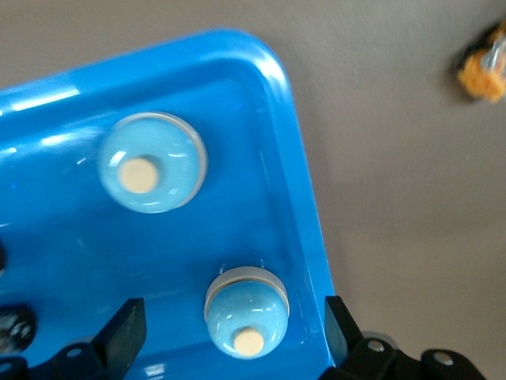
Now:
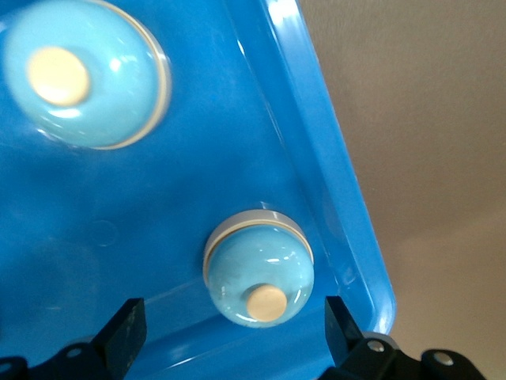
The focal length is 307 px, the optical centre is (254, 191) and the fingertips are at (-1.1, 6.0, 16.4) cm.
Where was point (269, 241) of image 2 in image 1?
[258, 294]
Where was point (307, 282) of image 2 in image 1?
[281, 329]
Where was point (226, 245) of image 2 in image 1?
[225, 292]
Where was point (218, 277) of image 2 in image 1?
[216, 315]
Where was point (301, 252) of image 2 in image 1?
[280, 305]
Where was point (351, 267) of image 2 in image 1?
[316, 320]
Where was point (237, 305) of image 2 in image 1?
[227, 340]
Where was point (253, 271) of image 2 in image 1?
[242, 316]
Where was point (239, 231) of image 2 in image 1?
[237, 283]
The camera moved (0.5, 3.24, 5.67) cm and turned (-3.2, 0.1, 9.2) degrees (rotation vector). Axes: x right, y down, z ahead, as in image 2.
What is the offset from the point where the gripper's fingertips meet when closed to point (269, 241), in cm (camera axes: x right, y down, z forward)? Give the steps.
Same point in image 1: (258, 294)
Lens distortion: small, but the shift is too small to rely on once the turn is undone
Estimated depth: about 15.3 cm
Right of the camera = (x - centre x) * depth / focal length = (269 - 254) * 15.3 / 307 = 0.7 cm
Down from the camera = (y - centre y) * depth / focal length = (241 - 191) * 15.3 / 307 = 2.5 cm
From the fingertips = (right, down, depth) - fingertips = (0.7, 2.5, 15.3) - (-1.1, 6.0, 16.4) = (1.8, -3.5, -1.1) cm
Between the fingers? no
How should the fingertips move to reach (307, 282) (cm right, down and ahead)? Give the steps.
Same point in image 1: (281, 329)
Lens distortion: small, but the shift is too small to rely on once the turn is undone
Estimated depth: about 15.5 cm
Right of the camera = (x - centre x) * depth / focal length = (307 - 254) * 15.5 / 307 = 2.7 cm
Down from the camera = (y - centre y) * depth / focal length = (282 - 191) * 15.5 / 307 = 4.6 cm
From the fingertips = (right, down, depth) - fingertips = (2.7, 4.6, 15.5) - (-1.1, 6.0, 16.4) = (3.8, -1.4, -0.9) cm
Between the fingers? maybe
